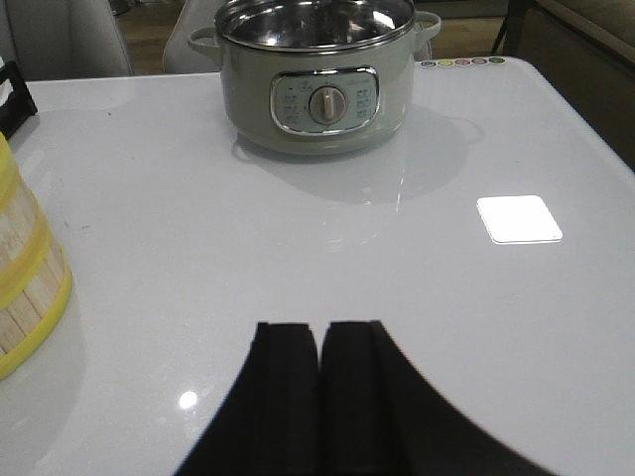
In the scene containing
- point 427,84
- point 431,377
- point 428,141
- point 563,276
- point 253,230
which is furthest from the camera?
point 427,84

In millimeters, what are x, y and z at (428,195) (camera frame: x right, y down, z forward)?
(125, -34, 536)

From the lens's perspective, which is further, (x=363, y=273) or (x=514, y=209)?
(x=514, y=209)

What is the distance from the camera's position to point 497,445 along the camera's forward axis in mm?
74

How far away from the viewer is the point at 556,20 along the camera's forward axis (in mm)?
1368

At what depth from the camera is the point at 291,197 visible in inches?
21.37

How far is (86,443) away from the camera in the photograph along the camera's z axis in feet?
1.113

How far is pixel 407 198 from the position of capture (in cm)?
53.2

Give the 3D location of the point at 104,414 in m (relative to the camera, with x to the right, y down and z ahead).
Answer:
(-0.151, 0.135, 0.356)

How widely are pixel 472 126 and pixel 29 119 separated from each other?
2.040 feet

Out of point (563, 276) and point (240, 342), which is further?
point (563, 276)

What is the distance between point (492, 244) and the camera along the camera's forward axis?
471 mm

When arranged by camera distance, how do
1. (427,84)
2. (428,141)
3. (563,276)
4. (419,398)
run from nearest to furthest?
1. (419,398)
2. (563,276)
3. (428,141)
4. (427,84)

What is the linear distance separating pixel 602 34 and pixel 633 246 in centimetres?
95.7

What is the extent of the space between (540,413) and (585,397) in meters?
0.038

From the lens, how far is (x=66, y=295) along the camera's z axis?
43.5cm

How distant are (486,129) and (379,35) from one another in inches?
8.18

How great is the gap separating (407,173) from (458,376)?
0.271m

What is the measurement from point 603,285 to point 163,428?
0.378 metres

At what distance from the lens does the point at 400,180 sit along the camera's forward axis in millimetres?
560

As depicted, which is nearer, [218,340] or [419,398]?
[419,398]

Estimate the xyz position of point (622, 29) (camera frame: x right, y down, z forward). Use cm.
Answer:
(71.4, -45.7, 113.9)

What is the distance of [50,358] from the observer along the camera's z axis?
39.4 centimetres
